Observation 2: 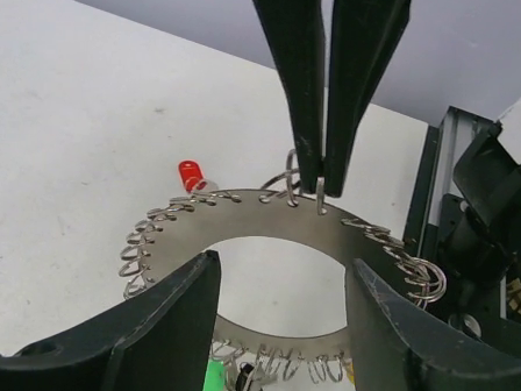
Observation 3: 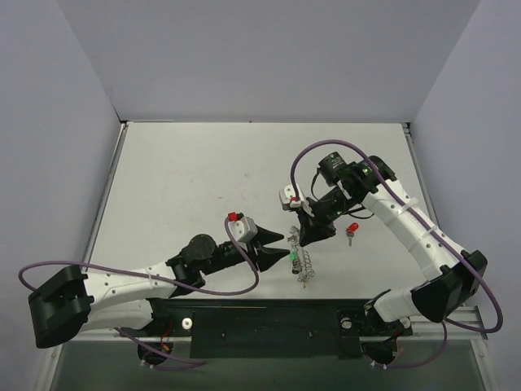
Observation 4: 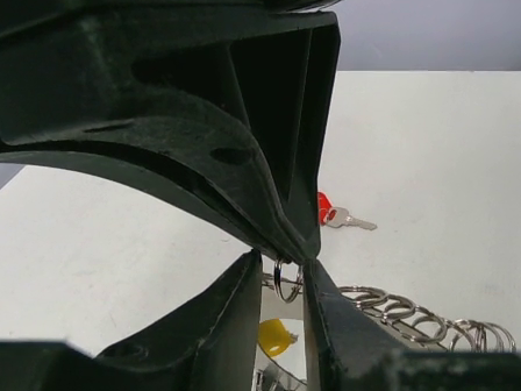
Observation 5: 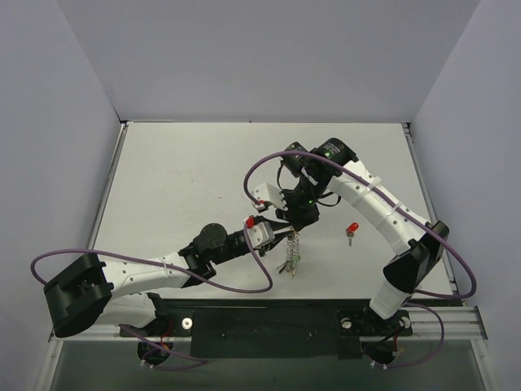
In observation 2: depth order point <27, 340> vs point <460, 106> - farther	point <460, 106>
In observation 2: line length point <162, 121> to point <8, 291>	10.2 inches
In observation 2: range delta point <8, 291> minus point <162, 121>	-7.3 inches
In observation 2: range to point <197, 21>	28.9 inches
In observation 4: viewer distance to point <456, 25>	23.3 inches
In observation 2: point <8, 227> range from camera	16.3 inches
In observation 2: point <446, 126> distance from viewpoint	25.1 inches
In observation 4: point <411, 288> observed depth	14.8 inches
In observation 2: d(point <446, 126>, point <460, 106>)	1.8 inches
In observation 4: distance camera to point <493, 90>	21.0 inches
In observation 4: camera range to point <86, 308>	18.3 inches
